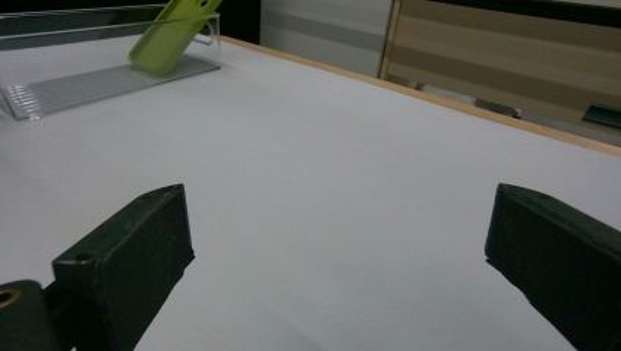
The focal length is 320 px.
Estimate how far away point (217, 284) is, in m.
0.176
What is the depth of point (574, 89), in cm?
114.7
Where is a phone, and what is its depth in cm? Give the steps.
Position in the image: (172, 34)
Endpoints: (157, 17), (189, 41)
Apparent span = sqrt((189 - 157)**2 + (41 - 17)**2) = 40 px
Real span ~ 4.7 cm
Distance = focal length * real span / apparent span = 320 * 4.7 / 40 = 37.6 cm
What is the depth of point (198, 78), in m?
0.432
